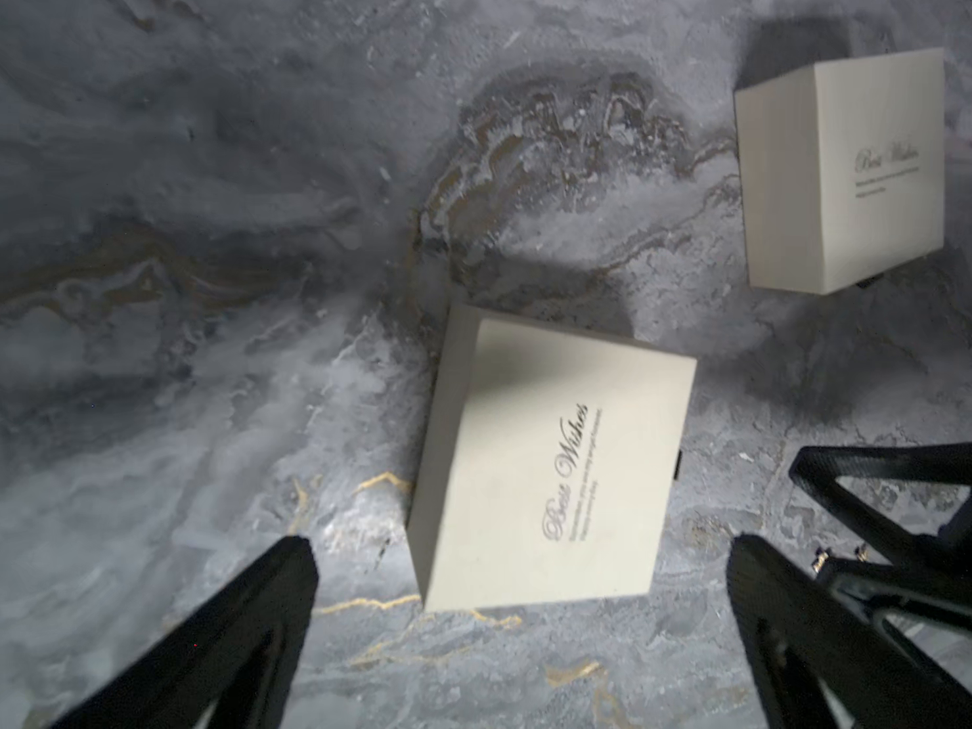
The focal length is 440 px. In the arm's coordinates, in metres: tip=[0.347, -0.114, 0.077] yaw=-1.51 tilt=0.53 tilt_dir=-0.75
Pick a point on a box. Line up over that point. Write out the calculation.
Box: at (557, 415)
Spot straight below the gripper: (480, 491)
Gap right in the picture ≈ 0.023 m
Gap up in the picture ≈ 0.018 m
Picture right, in the arm's axes = (cos(yaw), sin(yaw)) = (cos(-1.51), sin(-1.51)) = (0.061, -0.998)
Picture up, in the arm's axes = (-sin(yaw), cos(yaw)) = (0.998, 0.061)
Move = gap right · picture right + gap up · picture up = 0.023 · (0.061, -0.998) + 0.018 · (0.998, 0.061) = (0.019, -0.022) m
Target = tip + move = (0.347, -0.114) + (0.019, -0.022) = (0.366, -0.136) m
Length of the move = √(0.019² + (-0.022)²) = 0.029 m
Already lined up (within 0.02 m)? 0.029 ≥ 0.02, so no
